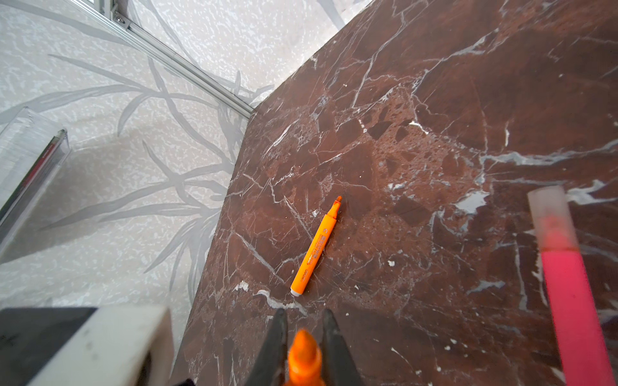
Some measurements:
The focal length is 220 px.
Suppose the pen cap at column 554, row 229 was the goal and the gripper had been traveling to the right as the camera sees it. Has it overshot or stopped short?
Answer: stopped short
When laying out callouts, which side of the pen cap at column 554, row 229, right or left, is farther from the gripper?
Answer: right
